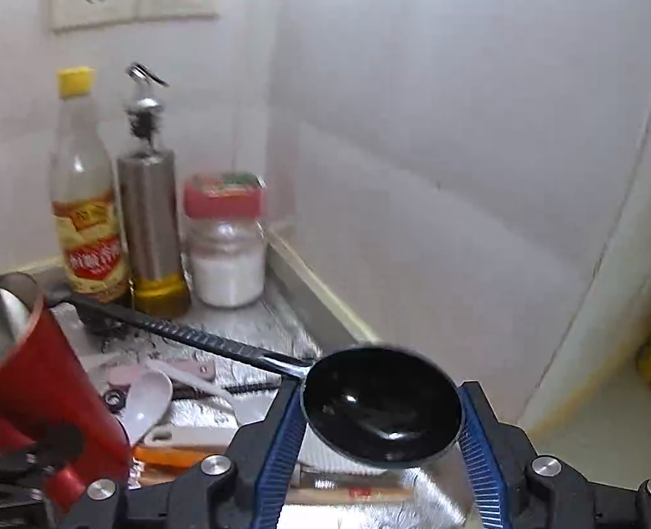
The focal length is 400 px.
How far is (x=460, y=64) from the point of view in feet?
0.62

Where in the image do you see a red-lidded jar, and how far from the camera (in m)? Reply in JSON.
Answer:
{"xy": [226, 242], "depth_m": 0.382}

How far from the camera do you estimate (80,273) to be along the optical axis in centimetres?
31.7

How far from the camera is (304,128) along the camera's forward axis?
355 millimetres

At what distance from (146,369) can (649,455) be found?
483mm

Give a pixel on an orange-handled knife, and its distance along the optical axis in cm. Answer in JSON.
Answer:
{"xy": [174, 455], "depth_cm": 23.8}

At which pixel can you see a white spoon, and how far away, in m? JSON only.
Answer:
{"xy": [149, 399], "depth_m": 0.280}

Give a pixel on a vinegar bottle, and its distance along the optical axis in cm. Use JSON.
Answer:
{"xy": [87, 203], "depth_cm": 29.4}

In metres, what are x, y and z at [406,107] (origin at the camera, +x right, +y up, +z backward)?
(0.049, 0.099, -0.235)

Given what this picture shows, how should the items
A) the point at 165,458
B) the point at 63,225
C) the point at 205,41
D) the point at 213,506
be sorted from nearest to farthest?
the point at 213,506
the point at 165,458
the point at 63,225
the point at 205,41

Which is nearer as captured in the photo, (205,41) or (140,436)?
(140,436)

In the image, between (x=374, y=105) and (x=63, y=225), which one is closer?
(x=374, y=105)

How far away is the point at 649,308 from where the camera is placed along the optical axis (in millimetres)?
321

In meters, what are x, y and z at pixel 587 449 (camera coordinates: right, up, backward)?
(0.233, -0.168, -0.276)

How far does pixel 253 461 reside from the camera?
3.03 inches

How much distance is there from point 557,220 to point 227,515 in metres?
0.17

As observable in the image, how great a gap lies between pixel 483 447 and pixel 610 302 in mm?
161

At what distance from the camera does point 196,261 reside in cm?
39.4

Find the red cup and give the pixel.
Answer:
(24, 384)

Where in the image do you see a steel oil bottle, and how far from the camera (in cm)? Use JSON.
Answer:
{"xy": [151, 216], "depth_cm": 34.0}

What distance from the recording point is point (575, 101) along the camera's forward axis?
13.7cm

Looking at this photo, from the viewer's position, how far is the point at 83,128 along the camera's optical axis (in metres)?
0.28

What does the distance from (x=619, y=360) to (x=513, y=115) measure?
1.073 feet
